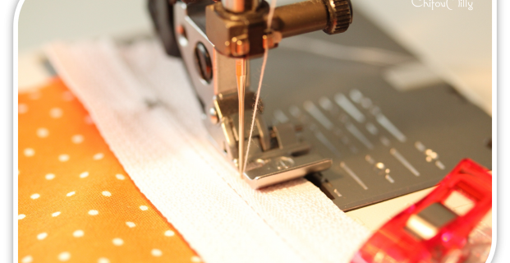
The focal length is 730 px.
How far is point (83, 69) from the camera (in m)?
0.209
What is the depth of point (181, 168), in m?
0.177
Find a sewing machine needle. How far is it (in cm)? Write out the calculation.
Pixel: (241, 108)
Opposite edges: (241, 58), (241, 177)
Span in the image = 177 - 58 = 119 px
Actual span ≈ 2.6 cm
Distance from the camera = focal length · actual span / span in the image = 730 · 2.6 / 119 = 15.9 cm
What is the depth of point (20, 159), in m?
0.181
